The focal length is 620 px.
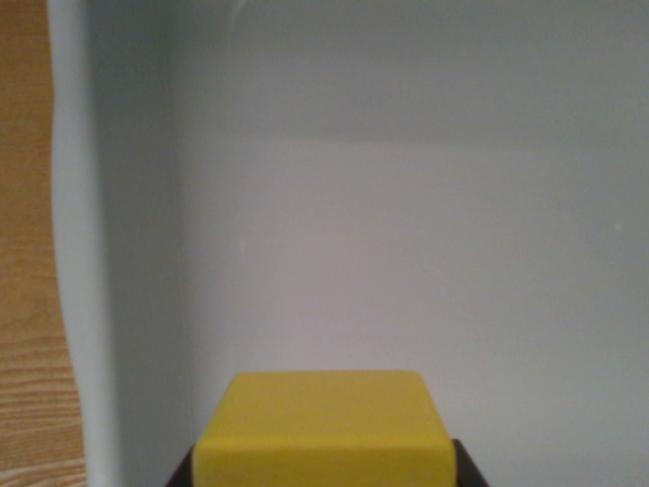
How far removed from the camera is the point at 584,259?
15.19 inches

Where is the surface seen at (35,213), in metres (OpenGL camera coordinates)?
(-0.188, 0.024, -0.402)

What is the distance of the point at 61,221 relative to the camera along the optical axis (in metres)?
0.272

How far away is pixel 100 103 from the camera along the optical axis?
285 millimetres

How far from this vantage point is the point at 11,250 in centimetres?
40.3

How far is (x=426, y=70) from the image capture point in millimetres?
376

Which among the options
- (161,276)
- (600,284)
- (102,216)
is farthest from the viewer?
(600,284)

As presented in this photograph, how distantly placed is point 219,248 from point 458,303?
0.504 feet

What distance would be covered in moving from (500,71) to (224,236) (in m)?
0.196

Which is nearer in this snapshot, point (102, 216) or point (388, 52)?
point (102, 216)

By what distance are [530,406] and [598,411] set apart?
43 millimetres

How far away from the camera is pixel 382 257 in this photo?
387mm

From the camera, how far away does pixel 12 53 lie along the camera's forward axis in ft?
1.282

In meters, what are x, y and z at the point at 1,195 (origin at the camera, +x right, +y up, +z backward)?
(-0.209, 0.035, -0.399)

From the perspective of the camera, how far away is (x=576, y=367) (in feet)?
1.285

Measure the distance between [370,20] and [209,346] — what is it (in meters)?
0.222

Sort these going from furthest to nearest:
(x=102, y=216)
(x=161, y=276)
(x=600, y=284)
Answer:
(x=600, y=284) > (x=161, y=276) > (x=102, y=216)

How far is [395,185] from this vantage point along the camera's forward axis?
38.2 centimetres

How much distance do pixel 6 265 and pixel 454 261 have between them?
0.943ft

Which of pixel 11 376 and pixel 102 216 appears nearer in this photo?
pixel 102 216

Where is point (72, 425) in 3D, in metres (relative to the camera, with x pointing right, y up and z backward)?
(-0.171, -0.117, -0.417)

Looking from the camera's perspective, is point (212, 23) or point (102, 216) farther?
point (212, 23)

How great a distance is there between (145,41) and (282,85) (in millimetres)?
81
